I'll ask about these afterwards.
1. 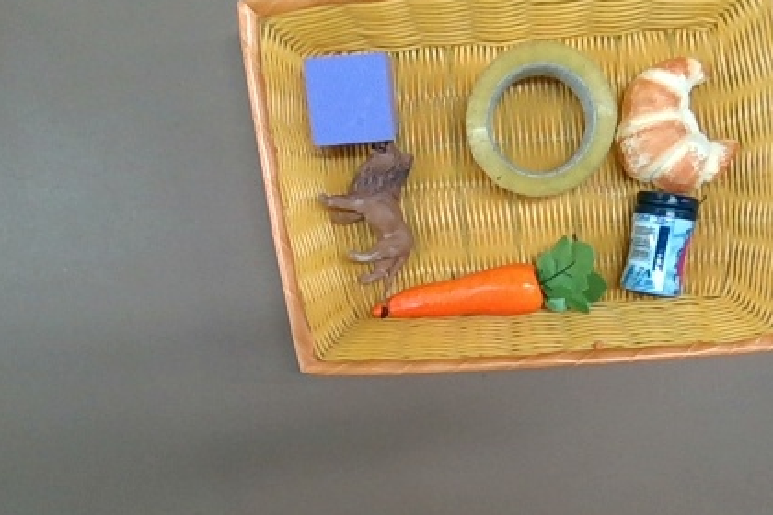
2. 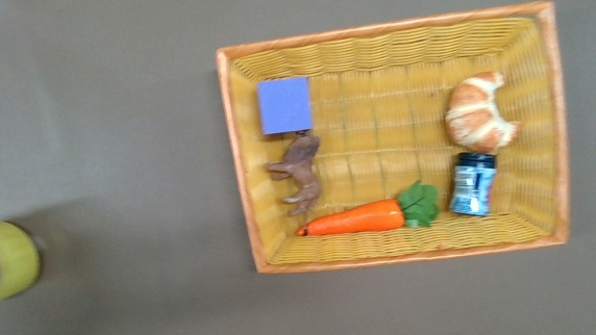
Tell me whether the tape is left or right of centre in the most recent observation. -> left
